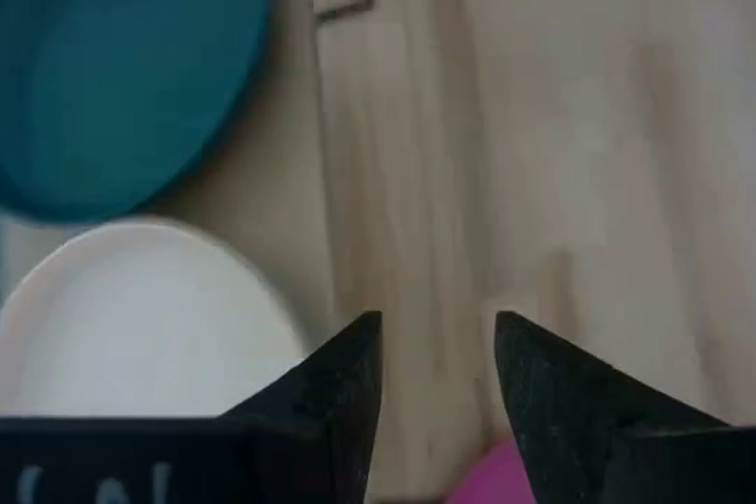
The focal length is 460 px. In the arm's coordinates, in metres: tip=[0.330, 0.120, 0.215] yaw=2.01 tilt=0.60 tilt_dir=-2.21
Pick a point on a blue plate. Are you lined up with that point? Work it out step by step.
Blue plate: pixel (100, 81)
Going straight down, the gripper lands at: (520, 336)
Gap right in the picture ≈ -0.198 m
Gap up in the picture ≈ 0.135 m
Picture right, in the arm's axes = (cos(yaw), sin(yaw)) = (cos(2.01), sin(2.01)) = (-0.425, 0.905)
Picture up, in the arm's axes = (-sin(yaw), cos(yaw)) = (-0.905, -0.425)
Move = gap right × picture right + gap up × picture up = -0.198 × (-0.425, 0.905) + 0.135 × (-0.905, -0.425) = (-0.038, -0.237) m
Goal = tip + move = (0.330, 0.120) + (-0.038, -0.237) = (0.292, -0.117) m
Length of the move = √((-0.038)² + (-0.237)²) = 0.240 m
Lined up (within 0.02 m)? 0.240 ≥ 0.02, so no
